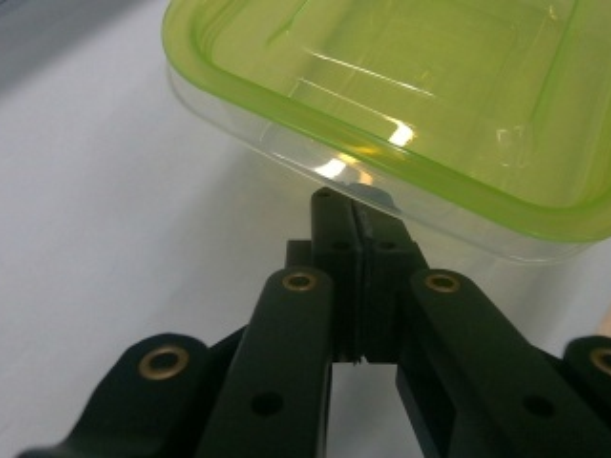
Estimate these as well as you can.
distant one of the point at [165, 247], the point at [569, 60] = the point at [569, 60]
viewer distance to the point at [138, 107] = 15.5 cm
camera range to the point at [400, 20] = 17.2 cm
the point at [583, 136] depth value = 15.1 cm
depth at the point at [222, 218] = 13.8 cm
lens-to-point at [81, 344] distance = 12.3 cm
